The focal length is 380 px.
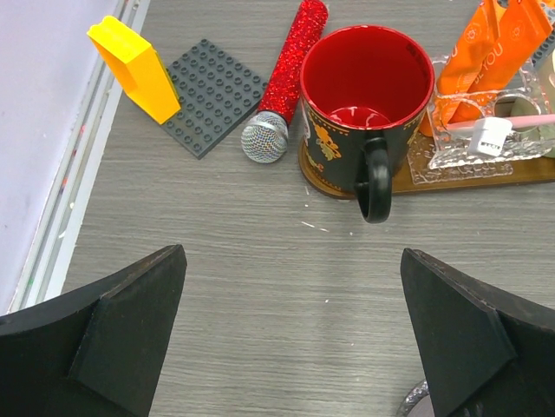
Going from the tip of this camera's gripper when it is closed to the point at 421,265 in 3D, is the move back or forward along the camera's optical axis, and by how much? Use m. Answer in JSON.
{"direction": "back", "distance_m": 0.026}

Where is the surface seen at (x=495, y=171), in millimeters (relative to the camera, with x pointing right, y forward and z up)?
(218, 361, 37)

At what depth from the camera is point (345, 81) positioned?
1.162 ft

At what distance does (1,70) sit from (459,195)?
1.664 ft

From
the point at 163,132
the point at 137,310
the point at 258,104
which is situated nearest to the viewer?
the point at 137,310

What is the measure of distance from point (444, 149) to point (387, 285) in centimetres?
14.0

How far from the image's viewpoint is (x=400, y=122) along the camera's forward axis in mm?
265

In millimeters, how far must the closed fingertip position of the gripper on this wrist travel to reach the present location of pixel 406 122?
168

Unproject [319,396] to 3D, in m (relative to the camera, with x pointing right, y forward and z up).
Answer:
(0.038, 0.328, -0.166)

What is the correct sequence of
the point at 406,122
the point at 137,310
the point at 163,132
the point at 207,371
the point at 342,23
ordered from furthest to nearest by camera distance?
1. the point at 342,23
2. the point at 163,132
3. the point at 207,371
4. the point at 406,122
5. the point at 137,310

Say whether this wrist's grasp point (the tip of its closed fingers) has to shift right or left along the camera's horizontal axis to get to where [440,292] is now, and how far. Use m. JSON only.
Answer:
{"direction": "right", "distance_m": 0.042}

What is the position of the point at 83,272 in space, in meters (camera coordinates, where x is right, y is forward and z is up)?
(-0.200, 0.397, -0.066)

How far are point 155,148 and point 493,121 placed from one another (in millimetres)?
358

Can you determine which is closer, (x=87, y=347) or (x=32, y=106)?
(x=87, y=347)

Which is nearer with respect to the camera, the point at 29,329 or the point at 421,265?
the point at 29,329

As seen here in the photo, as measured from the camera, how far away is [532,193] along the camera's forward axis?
0.378m

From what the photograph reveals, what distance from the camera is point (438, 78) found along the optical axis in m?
0.313

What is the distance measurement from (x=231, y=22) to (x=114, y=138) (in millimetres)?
223

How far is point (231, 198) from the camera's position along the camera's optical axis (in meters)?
0.411

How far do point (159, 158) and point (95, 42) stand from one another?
0.131m

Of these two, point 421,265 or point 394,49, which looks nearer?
point 421,265

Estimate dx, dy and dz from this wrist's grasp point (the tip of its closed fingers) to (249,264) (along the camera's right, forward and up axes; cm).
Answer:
(-3.3, 23.2, -3.8)

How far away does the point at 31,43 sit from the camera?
453 millimetres

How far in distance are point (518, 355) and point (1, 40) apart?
527 millimetres

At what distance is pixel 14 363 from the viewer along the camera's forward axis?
6.3 centimetres

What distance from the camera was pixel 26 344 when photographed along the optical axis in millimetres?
65

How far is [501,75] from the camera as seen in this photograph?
0.295 meters
